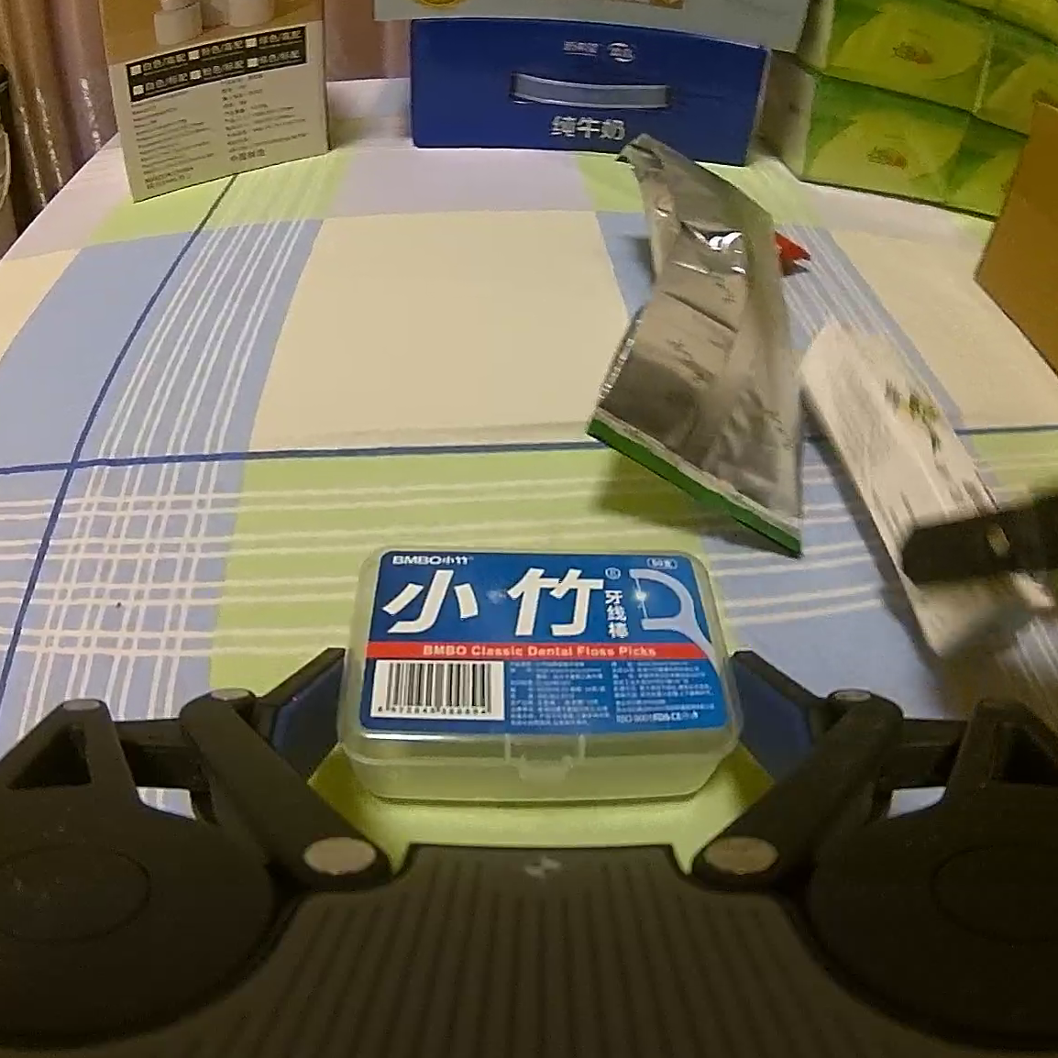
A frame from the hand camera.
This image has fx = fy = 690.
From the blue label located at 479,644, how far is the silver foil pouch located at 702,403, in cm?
11.0 cm
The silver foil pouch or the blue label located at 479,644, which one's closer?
the blue label
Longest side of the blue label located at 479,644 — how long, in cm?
7.1 cm
